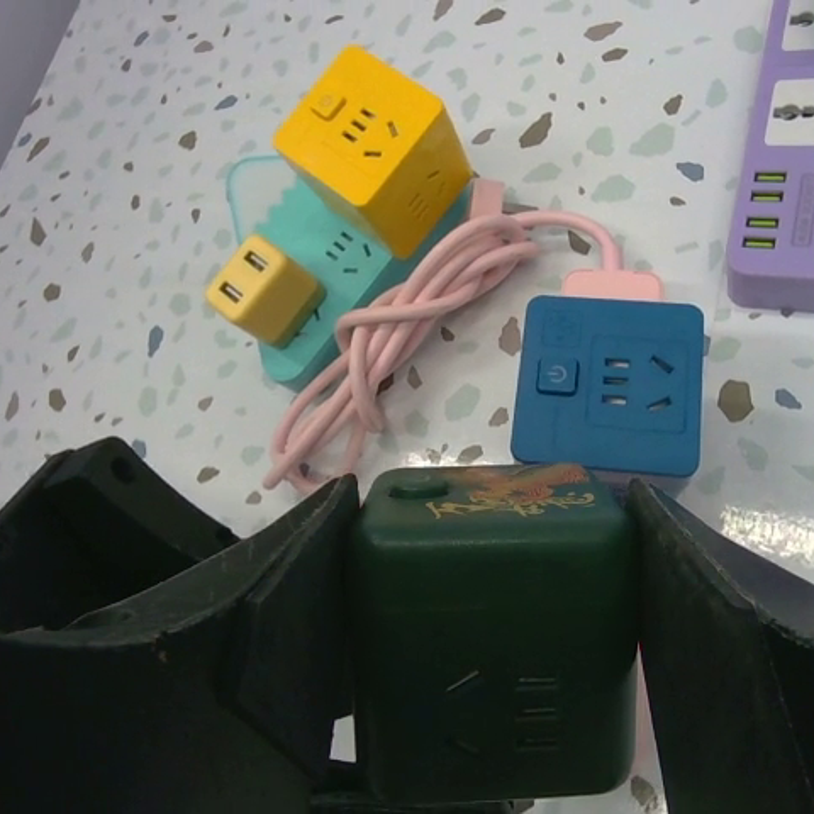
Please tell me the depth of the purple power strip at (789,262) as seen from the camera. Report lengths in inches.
10.4 in.
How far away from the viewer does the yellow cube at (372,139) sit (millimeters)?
282 mm.
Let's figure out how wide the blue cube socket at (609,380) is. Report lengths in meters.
0.059 m.
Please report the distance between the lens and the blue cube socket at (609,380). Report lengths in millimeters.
217 mm.
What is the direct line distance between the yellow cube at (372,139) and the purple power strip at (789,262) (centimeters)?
18.0 cm.
